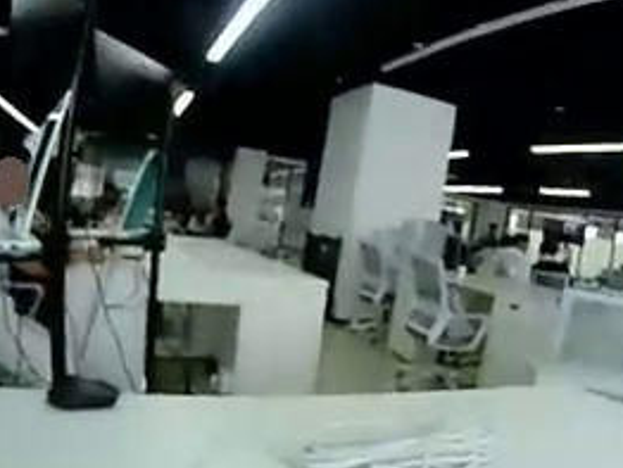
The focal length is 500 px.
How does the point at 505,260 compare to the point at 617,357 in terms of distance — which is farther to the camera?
the point at 505,260

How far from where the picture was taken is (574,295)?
1.602 metres

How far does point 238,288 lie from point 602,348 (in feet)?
4.794

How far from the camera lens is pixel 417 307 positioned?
10.315 feet

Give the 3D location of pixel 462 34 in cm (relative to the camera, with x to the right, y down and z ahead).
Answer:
(106.3, -151.6, 341.8)

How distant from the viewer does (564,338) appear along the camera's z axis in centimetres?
163.1

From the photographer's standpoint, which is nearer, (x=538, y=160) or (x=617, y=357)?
(x=617, y=357)

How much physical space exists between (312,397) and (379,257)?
3.428 m

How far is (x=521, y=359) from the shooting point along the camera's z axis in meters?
2.460

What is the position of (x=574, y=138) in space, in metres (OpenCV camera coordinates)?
(2.363, -0.936, 4.111)

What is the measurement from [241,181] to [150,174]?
3552 mm

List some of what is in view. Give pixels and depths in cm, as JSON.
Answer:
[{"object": "square white pillar", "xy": [374, 191], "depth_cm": 442.0}, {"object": "black monitor stand", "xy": [82, 395], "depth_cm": 55.9}]

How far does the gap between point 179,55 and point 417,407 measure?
184.55 inches

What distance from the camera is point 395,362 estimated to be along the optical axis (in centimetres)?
327.4

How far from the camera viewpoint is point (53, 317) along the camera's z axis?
2.907 feet

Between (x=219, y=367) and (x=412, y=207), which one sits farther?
(x=412, y=207)

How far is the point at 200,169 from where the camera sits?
509.9cm

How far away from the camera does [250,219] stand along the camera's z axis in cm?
510.4
